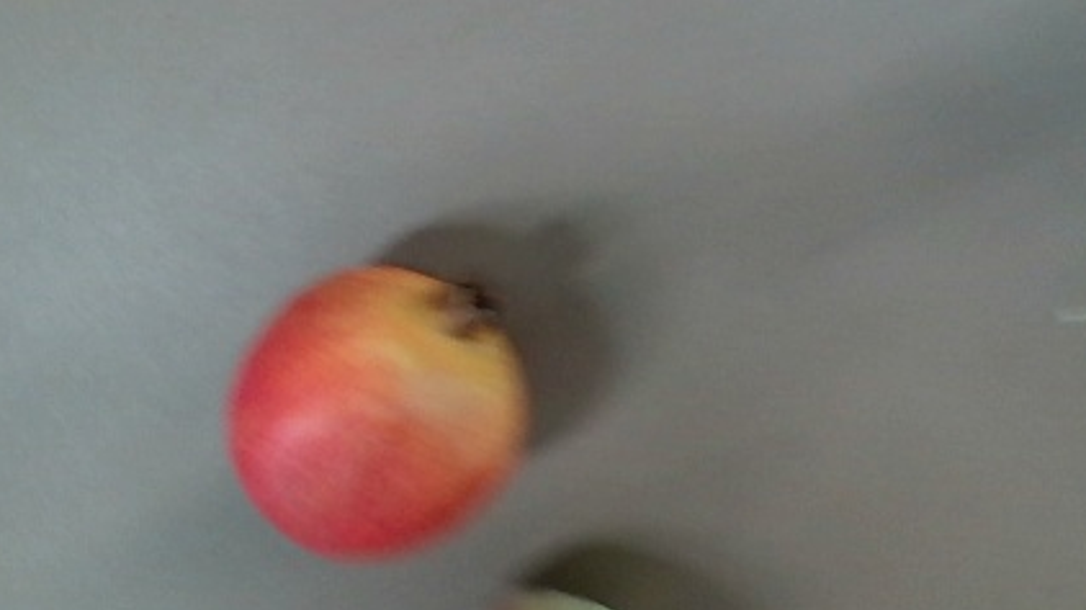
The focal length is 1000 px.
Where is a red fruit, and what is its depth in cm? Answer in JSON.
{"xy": [379, 395], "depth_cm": 24.9}
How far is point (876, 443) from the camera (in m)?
0.29
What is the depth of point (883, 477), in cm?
29.8
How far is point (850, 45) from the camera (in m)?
0.26
